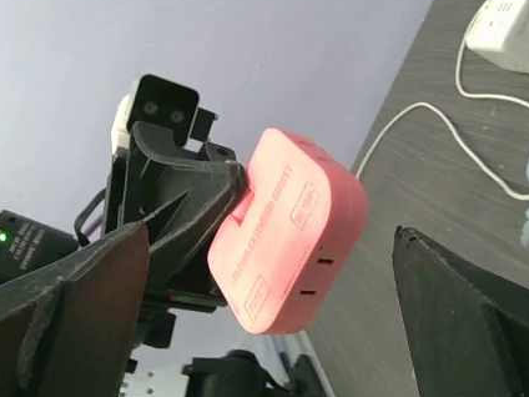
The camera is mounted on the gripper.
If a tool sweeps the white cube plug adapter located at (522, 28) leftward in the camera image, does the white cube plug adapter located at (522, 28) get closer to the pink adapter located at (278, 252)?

yes

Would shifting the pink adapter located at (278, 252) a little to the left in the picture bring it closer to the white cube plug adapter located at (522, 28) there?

no

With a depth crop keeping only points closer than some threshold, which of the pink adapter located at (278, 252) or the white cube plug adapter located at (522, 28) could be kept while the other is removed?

the pink adapter

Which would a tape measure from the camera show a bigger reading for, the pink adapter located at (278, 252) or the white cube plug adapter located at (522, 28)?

the white cube plug adapter

